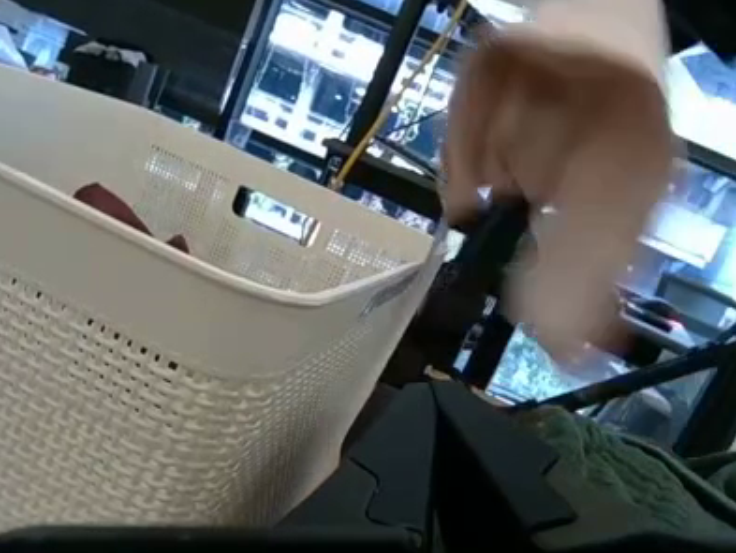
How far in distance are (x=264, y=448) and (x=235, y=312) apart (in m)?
0.060

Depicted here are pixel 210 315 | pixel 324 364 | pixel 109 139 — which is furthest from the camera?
pixel 109 139

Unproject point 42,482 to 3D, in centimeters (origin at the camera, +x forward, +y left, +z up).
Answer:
(15.9, 8.8, -5.6)

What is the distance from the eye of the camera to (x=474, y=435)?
78 mm

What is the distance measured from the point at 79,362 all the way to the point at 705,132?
9.982 feet

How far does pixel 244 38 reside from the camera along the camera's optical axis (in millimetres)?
2707

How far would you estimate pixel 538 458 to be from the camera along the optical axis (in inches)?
2.81

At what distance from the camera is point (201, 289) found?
0.138m

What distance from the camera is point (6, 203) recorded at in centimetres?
14.5

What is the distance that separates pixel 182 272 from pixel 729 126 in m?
3.063

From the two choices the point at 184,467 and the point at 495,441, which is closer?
the point at 495,441

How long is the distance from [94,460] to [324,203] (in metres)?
0.350

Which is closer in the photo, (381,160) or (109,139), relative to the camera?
(109,139)

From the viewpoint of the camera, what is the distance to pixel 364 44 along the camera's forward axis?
9.459 feet

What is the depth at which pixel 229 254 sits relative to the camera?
50.6 centimetres

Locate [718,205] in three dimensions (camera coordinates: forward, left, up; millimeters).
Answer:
(2722, -1561, 316)

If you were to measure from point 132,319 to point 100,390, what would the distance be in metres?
0.023

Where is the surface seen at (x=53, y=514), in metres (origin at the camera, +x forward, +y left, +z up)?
(0.160, 0.086, -0.065)

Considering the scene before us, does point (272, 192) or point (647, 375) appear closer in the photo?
point (272, 192)

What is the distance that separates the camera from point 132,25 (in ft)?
8.950

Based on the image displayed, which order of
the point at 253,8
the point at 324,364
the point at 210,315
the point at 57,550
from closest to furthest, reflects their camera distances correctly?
the point at 57,550, the point at 210,315, the point at 324,364, the point at 253,8

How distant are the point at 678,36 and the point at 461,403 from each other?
315mm

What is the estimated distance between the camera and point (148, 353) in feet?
0.475
